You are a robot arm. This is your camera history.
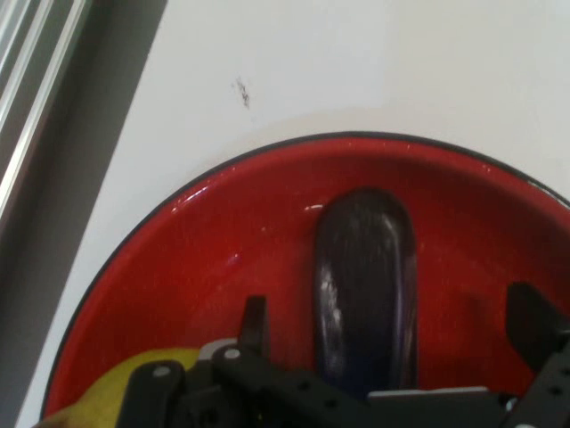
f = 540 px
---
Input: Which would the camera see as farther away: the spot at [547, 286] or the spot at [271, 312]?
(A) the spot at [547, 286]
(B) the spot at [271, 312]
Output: B
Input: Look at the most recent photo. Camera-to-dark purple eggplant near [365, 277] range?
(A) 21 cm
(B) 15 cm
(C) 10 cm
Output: A
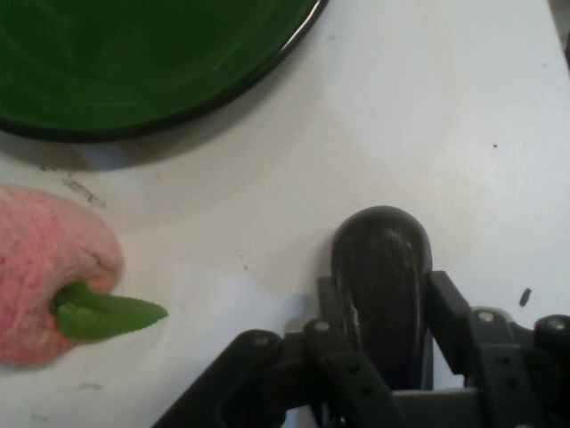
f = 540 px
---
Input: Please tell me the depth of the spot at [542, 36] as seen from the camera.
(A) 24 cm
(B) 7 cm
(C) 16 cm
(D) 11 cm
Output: A
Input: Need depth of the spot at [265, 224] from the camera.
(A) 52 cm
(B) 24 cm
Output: B
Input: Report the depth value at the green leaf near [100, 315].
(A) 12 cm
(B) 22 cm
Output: B
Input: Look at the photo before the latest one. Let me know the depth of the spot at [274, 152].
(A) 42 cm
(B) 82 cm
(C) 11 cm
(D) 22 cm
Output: D
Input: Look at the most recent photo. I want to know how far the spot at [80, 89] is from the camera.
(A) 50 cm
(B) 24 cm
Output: B
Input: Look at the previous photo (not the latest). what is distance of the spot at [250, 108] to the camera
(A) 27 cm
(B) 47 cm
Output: A
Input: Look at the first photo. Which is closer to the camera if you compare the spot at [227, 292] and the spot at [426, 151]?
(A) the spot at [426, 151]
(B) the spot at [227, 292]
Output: A
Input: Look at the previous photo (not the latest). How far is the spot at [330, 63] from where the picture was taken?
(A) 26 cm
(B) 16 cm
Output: A
